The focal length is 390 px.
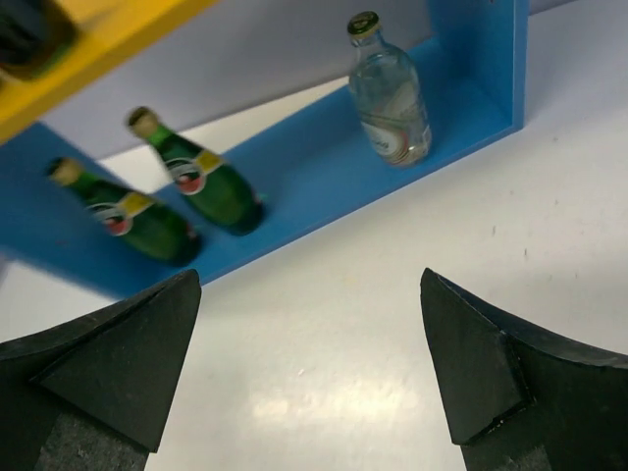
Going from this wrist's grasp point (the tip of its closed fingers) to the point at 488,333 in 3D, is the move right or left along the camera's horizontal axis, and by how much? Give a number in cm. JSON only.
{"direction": "right", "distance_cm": 4.3}

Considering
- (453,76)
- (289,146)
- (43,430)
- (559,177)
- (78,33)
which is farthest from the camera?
(289,146)

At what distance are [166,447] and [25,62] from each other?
1.219 feet

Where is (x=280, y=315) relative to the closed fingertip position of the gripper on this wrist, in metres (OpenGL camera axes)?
(-0.041, -0.071, -0.274)

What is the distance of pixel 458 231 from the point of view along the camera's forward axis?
0.388 m

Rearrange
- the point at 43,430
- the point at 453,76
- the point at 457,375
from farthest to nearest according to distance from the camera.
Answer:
the point at 453,76
the point at 457,375
the point at 43,430

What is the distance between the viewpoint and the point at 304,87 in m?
0.604

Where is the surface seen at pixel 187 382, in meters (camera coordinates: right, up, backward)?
(-0.149, -0.166, -0.427)

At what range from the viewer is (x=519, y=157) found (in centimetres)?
40.0

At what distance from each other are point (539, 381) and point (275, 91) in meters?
0.611

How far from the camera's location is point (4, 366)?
60 millimetres

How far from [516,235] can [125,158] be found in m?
0.666

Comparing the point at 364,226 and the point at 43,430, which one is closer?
the point at 43,430

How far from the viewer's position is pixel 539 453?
0.233ft

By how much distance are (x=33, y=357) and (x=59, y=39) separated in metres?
0.290

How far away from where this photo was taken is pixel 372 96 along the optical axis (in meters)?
0.358

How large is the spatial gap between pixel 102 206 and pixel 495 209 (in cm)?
40.4

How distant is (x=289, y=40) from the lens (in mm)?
540

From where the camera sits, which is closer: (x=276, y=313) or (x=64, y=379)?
(x=64, y=379)

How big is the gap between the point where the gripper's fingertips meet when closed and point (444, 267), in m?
0.259

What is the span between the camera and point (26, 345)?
2.99 inches

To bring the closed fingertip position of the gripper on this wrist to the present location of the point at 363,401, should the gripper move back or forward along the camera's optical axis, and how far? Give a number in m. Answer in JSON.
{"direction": "forward", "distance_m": 0.197}

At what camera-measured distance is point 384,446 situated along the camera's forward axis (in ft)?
1.059

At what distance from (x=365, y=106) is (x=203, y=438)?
0.367 meters

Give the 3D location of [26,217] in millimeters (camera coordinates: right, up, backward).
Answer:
(-298, 16, -386)

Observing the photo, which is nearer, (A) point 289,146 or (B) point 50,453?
(B) point 50,453

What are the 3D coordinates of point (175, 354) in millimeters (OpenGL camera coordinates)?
(-48, -40, -126)
